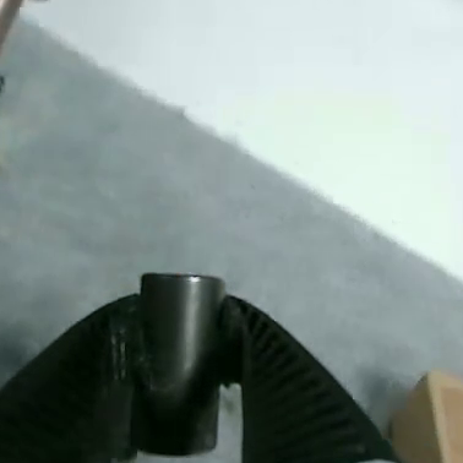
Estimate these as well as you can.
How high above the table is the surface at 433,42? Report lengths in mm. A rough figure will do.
152
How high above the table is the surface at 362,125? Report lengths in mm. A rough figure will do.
73
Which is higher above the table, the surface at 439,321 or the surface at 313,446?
surface at 313,446
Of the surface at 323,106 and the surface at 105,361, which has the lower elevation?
surface at 323,106
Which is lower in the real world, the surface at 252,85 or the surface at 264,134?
surface at 264,134
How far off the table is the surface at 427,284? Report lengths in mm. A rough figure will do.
0
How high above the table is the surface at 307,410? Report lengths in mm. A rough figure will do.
138
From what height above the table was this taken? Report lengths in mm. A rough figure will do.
203
